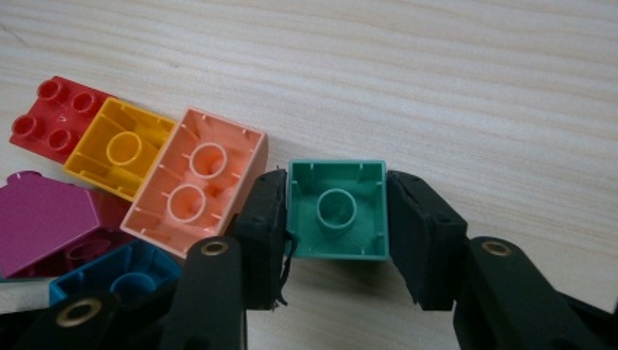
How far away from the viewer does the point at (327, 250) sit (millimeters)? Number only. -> 96
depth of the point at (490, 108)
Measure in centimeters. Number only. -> 13.2
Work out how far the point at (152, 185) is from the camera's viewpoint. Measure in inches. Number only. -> 4.2
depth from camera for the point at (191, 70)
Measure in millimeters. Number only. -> 148
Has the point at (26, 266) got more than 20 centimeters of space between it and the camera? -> no
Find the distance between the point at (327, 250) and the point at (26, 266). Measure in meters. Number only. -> 0.090
